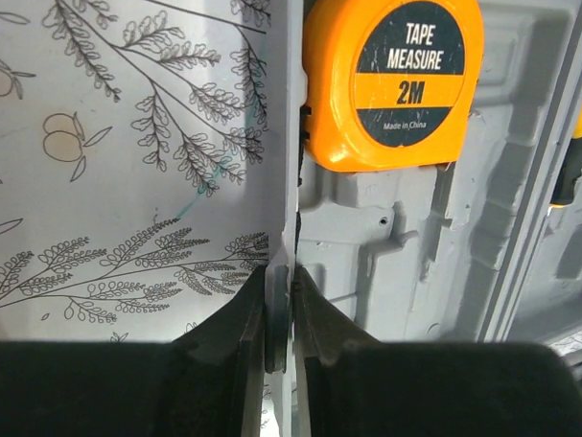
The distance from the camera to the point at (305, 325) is 8.8 cm.
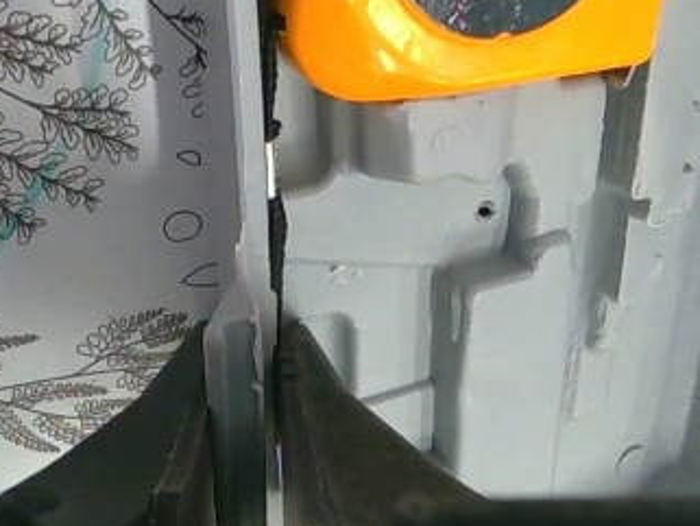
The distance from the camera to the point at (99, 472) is 8.1 cm.
